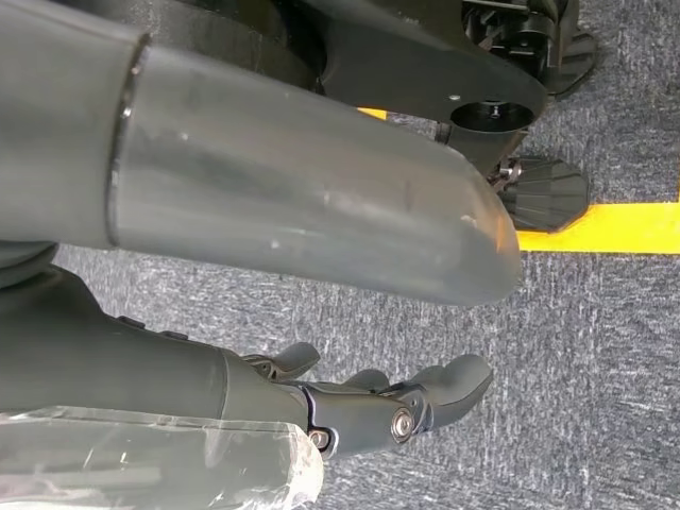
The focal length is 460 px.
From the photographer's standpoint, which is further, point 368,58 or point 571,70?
point 571,70

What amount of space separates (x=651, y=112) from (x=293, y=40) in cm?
53.9

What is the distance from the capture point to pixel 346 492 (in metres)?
0.722

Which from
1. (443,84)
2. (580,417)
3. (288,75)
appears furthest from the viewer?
(580,417)

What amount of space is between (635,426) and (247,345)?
0.653 m

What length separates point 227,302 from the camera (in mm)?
945

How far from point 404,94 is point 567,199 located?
41.4cm

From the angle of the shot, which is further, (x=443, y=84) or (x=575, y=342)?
(x=575, y=342)

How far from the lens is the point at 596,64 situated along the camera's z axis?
1.894 feet

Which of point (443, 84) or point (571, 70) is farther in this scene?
point (571, 70)

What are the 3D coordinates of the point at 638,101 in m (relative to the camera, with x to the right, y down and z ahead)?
(0.369, -0.190, 0.545)

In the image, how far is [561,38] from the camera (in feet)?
0.773

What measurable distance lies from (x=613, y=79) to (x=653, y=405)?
403 millimetres

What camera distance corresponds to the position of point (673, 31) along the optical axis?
0.530m

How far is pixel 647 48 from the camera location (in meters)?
0.544

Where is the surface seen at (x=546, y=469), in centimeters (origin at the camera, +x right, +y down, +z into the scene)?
(26.2, 27.1, 55.8)

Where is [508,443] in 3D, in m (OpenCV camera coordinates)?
(0.224, 0.251, 0.589)

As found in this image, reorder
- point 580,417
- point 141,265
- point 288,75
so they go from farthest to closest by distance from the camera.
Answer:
point 141,265 > point 580,417 > point 288,75

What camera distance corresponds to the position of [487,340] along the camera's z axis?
2.054ft

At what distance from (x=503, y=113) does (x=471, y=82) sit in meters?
0.065

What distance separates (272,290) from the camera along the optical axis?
34.49 inches

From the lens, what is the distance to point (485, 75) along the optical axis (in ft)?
0.723

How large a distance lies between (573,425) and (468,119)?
44.8cm
